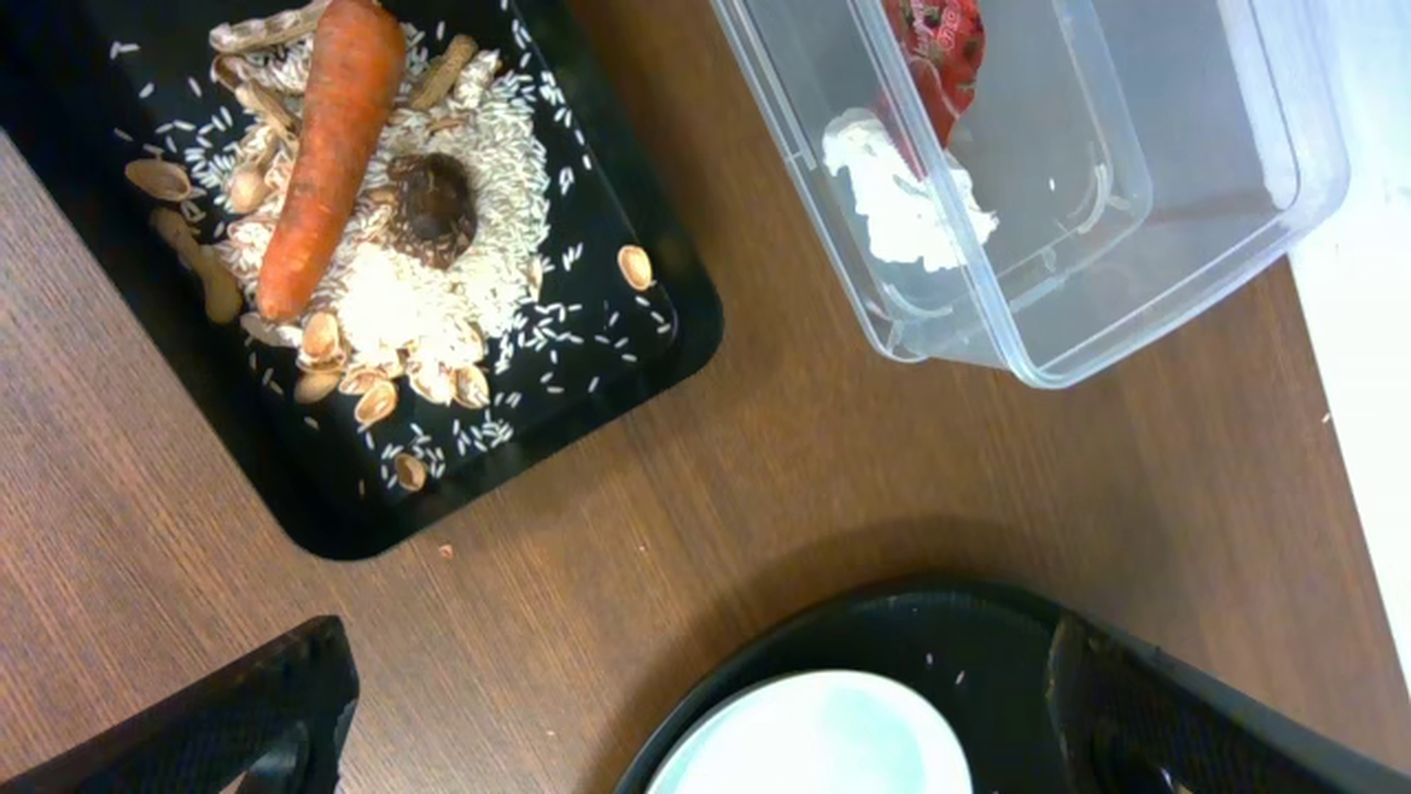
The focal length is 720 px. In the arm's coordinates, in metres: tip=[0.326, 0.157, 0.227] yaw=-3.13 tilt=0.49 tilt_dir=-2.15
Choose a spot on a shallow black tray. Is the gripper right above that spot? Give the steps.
Shallow black tray: at (71, 91)
Going straight down, the gripper lands at: (560, 448)
Offset right in the image ~ -0.174 m
Offset up in the image ~ 0.134 m
Image right, in the arm's axes = (cos(yaw), sin(yaw)) = (cos(-3.13), sin(-3.13)) = (-1.000, -0.012)
Image up, in the arm's axes = (-sin(yaw), cos(yaw)) = (0.012, -1.000)
Move = offset right * image right + offset up * image up = -0.174 * (-1.000, -0.012) + 0.134 * (0.012, -1.000) = (0.176, -0.132) m
New position = tip + move = (0.326, 0.157) + (0.176, -0.132) = (0.502, 0.025) m
Length of the move = sqrt(0.176**2 + (-0.132)**2) = 0.220 m
Lined up (within 0.02 m)? 0.220 >= 0.02, so no
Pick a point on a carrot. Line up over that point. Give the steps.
Carrot: at (360, 45)
Going straight down, the gripper lands at: (560, 448)
Offset right in the image ~ -0.073 m
Offset up in the image ~ 0.152 m
Image right, in the arm's axes = (cos(yaw), sin(yaw)) = (cos(-3.13), sin(-3.13)) = (-1.000, -0.012)
Image up, in the arm's axes = (-sin(yaw), cos(yaw)) = (0.012, -1.000)
Move = offset right * image right + offset up * image up = -0.073 * (-1.000, -0.012) + 0.152 * (0.012, -1.000) = (0.075, -0.151) m
New position = tip + move = (0.326, 0.157) + (0.075, -0.151) = (0.401, 0.006) m
Length of the move = sqrt(0.075**2 + (-0.151)**2) = 0.169 m
Lined up before moving (within 0.02 m)? 0.169 >= 0.02, so no
